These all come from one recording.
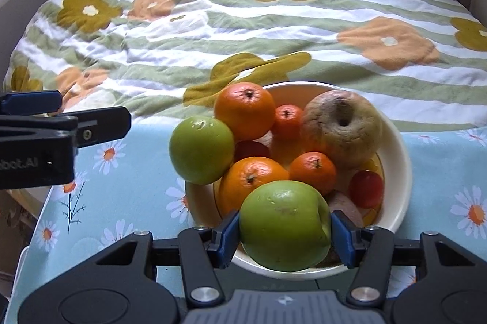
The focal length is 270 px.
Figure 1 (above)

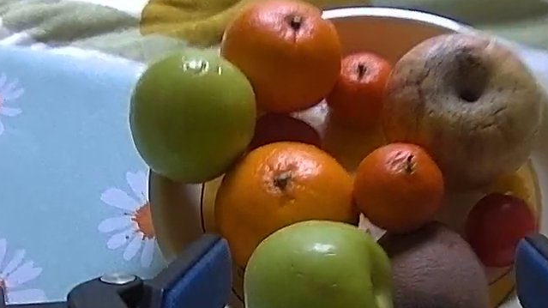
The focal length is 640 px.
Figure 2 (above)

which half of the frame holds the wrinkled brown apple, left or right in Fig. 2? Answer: right
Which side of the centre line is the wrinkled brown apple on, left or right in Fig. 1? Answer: right
